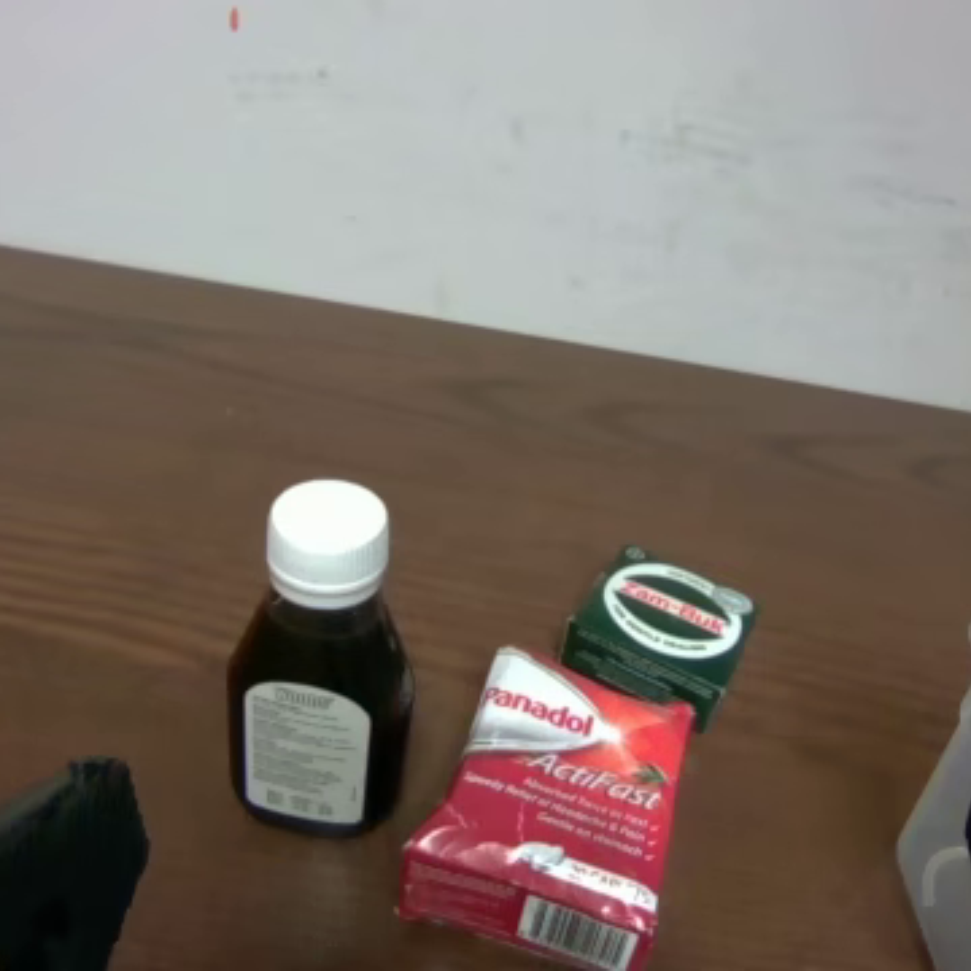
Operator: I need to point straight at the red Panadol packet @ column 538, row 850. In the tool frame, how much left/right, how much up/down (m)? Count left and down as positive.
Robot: -0.001, 0.120
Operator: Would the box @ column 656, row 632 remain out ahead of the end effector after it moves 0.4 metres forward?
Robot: No
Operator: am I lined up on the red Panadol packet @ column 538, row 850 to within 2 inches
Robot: No
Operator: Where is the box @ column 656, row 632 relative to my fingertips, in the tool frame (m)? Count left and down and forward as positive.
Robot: -0.046, 0.123, 0.202
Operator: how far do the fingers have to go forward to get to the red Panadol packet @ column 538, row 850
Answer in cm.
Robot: 9.8
